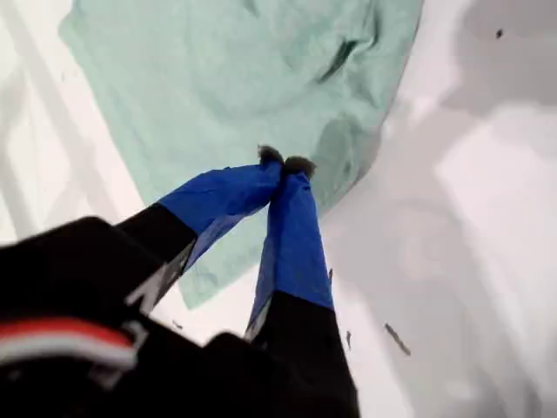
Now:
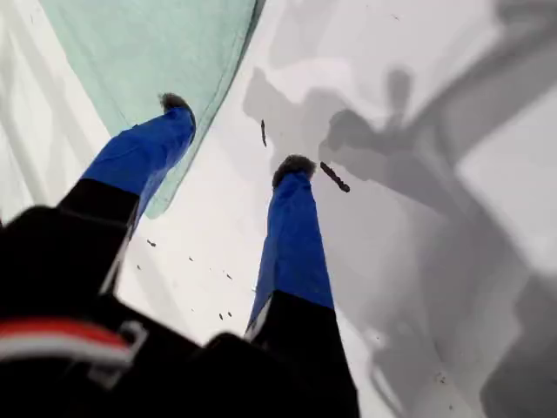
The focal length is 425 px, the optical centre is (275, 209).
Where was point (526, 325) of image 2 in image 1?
out of view
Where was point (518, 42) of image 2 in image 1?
out of view
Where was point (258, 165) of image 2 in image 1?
[356, 319]
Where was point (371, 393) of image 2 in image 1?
out of view
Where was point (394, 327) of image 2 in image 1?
out of view
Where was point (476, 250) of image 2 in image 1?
out of view
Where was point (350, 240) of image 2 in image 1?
[429, 404]
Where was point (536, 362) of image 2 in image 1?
out of view
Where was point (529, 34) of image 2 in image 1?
out of view
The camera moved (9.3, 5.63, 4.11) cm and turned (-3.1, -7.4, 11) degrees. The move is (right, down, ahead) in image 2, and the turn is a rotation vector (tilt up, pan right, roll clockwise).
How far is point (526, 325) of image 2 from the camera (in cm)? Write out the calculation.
Match in image 1: out of view, so can't triangulate
Depth ≈ 13.3 cm
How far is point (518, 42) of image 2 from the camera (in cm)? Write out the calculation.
Match in image 1: out of view, so can't triangulate
Depth ≈ 10.5 cm
